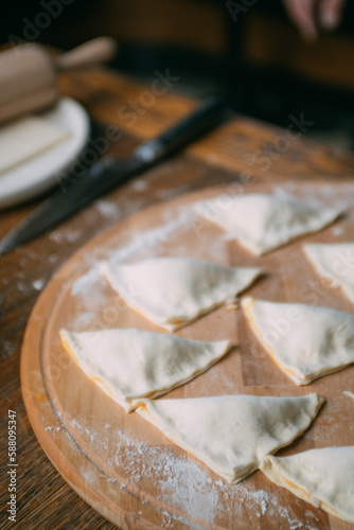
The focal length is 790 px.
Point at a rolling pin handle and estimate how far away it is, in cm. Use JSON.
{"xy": [87, 54], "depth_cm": 90.7}
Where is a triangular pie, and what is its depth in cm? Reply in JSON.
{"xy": [232, 427], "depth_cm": 60.0}
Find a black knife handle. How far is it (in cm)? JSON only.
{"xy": [181, 131], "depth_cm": 86.0}
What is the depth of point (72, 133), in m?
0.87
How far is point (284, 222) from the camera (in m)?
0.74
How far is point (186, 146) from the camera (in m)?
0.88
